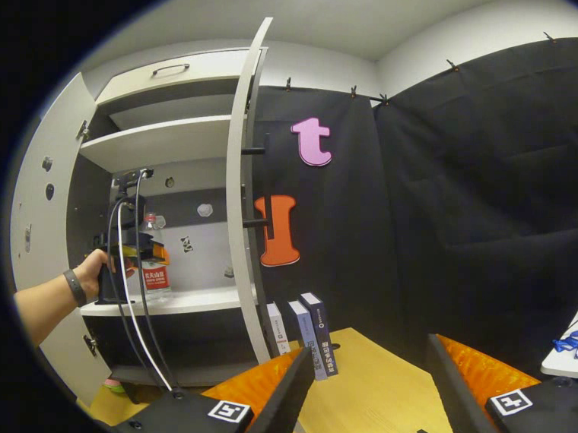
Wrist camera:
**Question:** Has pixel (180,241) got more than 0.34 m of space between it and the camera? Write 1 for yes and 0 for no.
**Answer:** 1

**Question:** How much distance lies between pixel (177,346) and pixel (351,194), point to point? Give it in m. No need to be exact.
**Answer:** 1.11

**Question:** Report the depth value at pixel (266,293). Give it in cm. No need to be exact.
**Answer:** 102

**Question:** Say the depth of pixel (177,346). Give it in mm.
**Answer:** 738

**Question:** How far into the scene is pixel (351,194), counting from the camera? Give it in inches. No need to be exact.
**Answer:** 47

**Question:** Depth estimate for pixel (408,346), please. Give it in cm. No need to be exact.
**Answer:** 108

